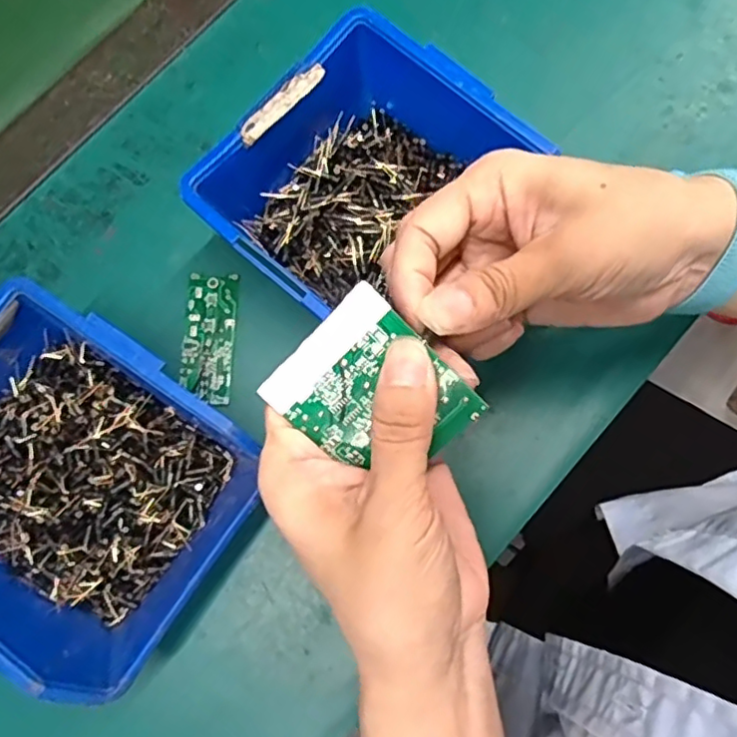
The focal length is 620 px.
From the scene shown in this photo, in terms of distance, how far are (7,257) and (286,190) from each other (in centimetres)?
15.5

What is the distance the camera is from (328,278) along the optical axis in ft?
0.959

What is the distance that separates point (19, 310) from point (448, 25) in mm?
269

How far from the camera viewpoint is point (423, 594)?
17.6cm

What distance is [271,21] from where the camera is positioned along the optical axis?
1.145ft

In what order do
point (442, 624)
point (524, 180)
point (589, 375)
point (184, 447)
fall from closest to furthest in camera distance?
point (442, 624), point (524, 180), point (184, 447), point (589, 375)

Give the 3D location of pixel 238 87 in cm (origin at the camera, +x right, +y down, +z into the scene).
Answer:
(-7.1, -15.4, 34.3)

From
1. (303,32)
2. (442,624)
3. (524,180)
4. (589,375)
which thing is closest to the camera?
(442,624)

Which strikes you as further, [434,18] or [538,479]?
[434,18]

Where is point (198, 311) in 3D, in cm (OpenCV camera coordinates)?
(-8.6, -2.9, 31.6)

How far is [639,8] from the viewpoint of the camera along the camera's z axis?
340mm

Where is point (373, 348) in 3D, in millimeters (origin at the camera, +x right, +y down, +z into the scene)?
(2, -6, 197)

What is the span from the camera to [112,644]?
0.262 metres

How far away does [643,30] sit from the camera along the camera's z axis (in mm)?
337

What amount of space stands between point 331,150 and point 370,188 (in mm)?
27

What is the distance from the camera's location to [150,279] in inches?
12.64

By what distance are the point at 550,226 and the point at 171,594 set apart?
208mm

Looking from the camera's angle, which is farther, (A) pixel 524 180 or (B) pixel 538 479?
(B) pixel 538 479

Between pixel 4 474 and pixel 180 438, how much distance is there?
74 mm

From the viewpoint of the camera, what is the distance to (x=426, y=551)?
177 mm

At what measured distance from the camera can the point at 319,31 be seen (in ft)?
1.144

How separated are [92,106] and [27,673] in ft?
0.917

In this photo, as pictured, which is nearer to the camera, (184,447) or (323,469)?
(323,469)
